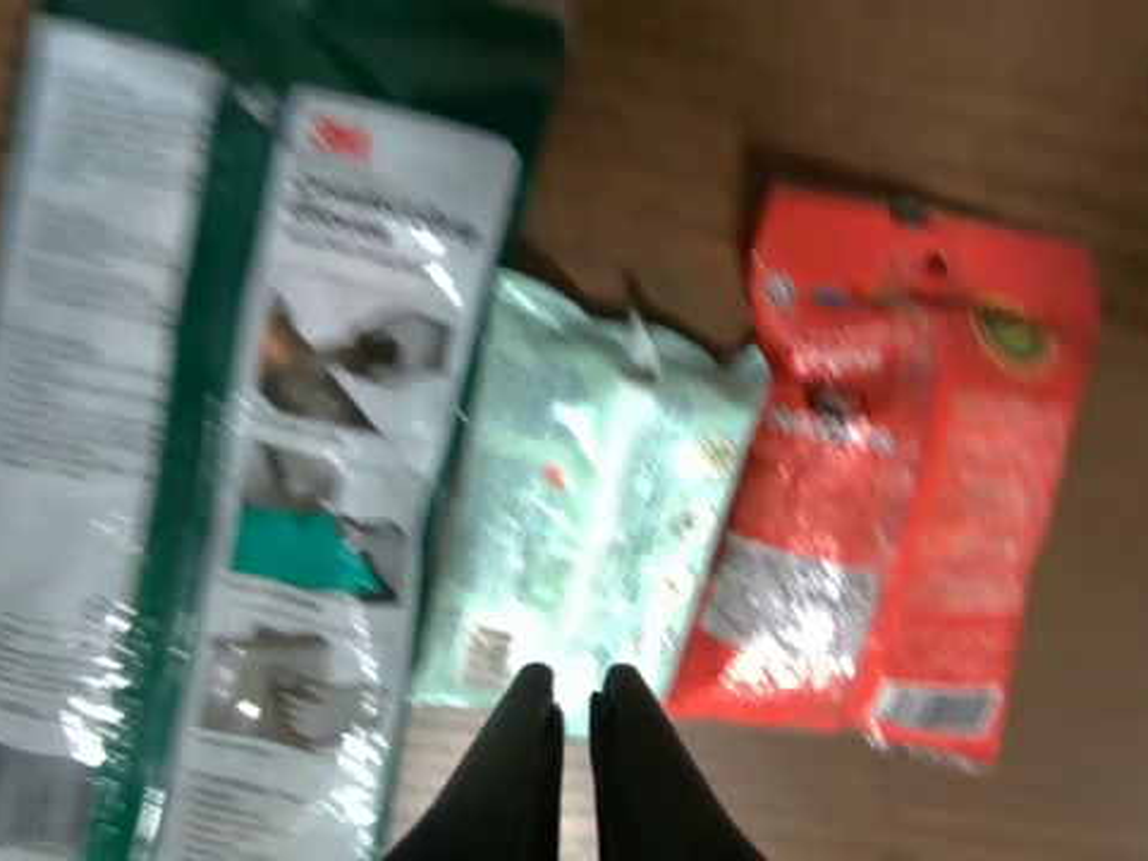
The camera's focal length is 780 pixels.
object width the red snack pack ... 0.088 metres
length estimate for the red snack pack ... 0.154 metres
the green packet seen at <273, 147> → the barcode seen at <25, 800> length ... 0.199 metres
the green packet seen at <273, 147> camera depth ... 0.204 metres
